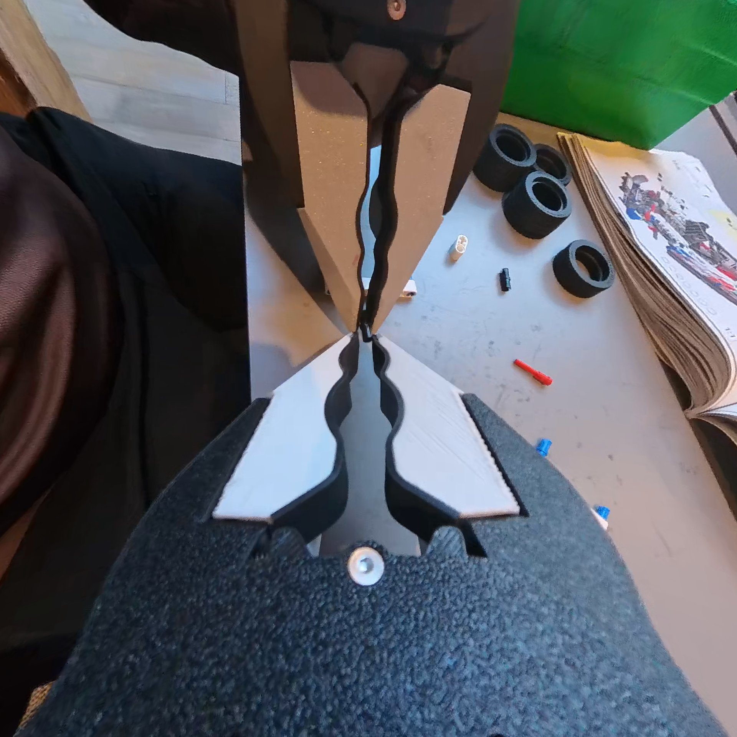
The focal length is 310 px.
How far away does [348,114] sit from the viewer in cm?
10.5

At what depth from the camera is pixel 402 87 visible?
0.404ft

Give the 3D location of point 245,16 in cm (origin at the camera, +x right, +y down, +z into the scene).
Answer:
(-3.5, -10.0, 8.8)

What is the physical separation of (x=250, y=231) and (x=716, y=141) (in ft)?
1.891

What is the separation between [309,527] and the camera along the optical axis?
0.227ft

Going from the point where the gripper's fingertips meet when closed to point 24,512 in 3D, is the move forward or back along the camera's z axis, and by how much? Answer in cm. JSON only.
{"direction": "forward", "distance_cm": 1.9}

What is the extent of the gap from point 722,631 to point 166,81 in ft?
5.283

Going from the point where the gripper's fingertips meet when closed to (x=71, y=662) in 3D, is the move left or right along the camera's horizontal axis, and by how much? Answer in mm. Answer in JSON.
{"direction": "left", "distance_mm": 43}

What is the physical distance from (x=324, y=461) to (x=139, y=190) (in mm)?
324

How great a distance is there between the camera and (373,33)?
0.324 feet

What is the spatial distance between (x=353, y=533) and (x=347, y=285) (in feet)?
0.369

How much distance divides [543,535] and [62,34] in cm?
169.3

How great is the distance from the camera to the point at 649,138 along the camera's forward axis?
310 millimetres

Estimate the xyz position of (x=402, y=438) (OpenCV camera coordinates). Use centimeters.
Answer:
(0.9, 1.8, 8.2)

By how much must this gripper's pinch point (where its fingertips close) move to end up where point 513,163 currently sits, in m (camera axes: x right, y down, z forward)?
(0.104, -0.132, 0.068)

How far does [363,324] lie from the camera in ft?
0.511

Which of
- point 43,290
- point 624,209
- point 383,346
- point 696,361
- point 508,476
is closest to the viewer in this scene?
point 508,476

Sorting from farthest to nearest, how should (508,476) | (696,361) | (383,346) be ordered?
(696,361), (383,346), (508,476)

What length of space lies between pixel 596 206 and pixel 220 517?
343 millimetres

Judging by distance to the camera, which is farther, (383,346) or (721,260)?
(721,260)

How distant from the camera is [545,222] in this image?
0.221 meters

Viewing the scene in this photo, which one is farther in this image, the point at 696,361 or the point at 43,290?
the point at 696,361

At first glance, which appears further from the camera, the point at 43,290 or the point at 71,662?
the point at 43,290

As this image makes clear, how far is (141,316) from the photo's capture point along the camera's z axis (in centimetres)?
23.1

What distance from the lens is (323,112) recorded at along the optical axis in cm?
10.3

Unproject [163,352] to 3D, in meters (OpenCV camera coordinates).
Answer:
(-0.153, -0.012, 0.231)

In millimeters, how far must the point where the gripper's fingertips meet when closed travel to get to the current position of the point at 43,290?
166
